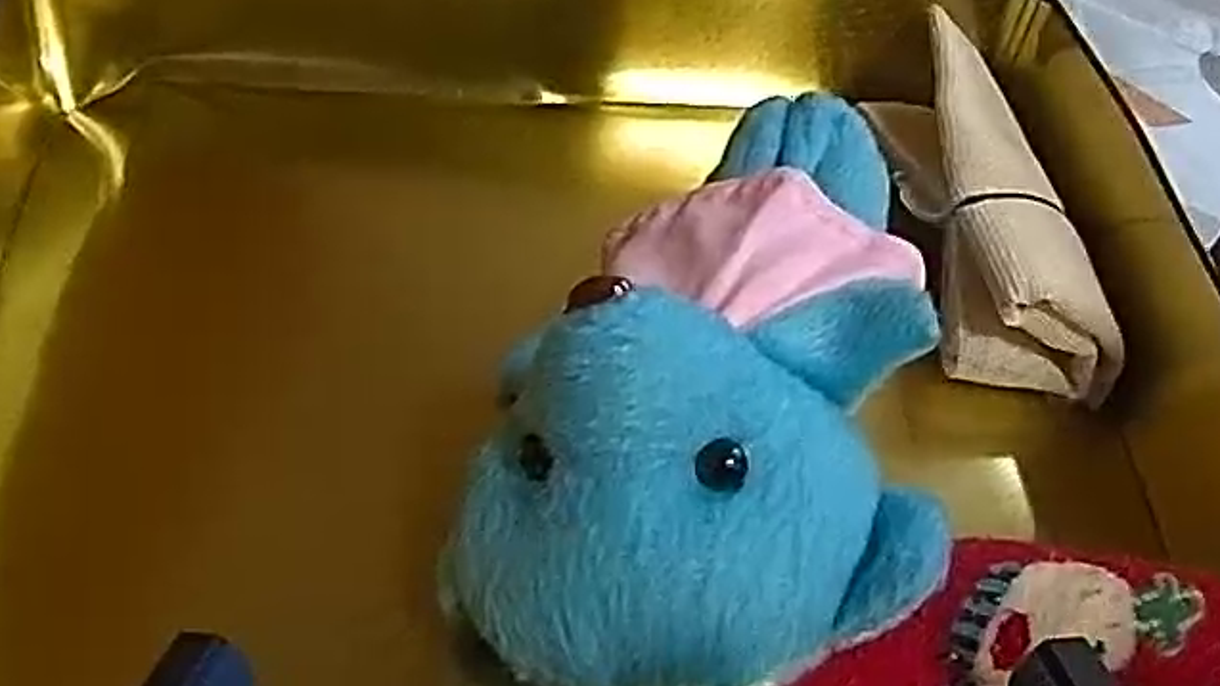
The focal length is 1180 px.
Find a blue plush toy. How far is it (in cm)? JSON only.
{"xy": [684, 524], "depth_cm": 17.8}
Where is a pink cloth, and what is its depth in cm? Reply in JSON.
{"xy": [747, 246], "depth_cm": 22.2}
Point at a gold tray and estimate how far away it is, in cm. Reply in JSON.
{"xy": [215, 246], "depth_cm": 27.1}
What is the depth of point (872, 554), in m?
0.188
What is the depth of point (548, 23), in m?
0.301
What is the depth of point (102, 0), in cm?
27.6
